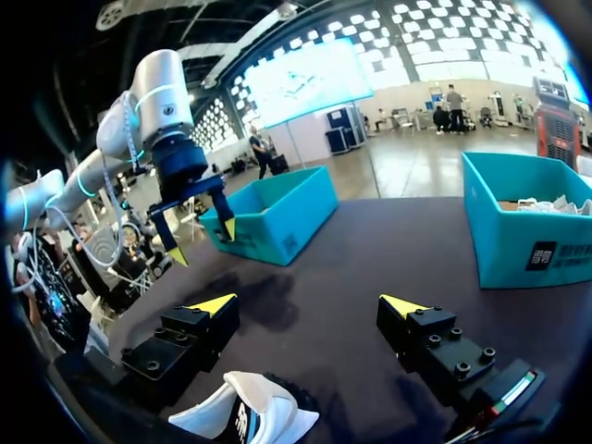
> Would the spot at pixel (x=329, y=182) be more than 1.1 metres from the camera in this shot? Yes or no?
No
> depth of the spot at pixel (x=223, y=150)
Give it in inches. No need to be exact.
Relative to the camera, the spot at pixel (x=223, y=150) sits at a depth of 233 inches.
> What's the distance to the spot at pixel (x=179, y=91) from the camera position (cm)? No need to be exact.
The distance between the lens and the spot at pixel (x=179, y=91) is 20 centimetres.
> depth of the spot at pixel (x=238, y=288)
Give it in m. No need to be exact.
The camera sees the spot at pixel (x=238, y=288) at a depth of 0.44 metres.
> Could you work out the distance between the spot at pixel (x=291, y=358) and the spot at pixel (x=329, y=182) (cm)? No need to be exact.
The estimated distance from the spot at pixel (x=329, y=182) to the spot at pixel (x=291, y=358) is 50 centimetres.
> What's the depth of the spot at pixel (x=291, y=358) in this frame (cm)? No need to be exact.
The z-distance from the camera to the spot at pixel (x=291, y=358) is 25 centimetres.
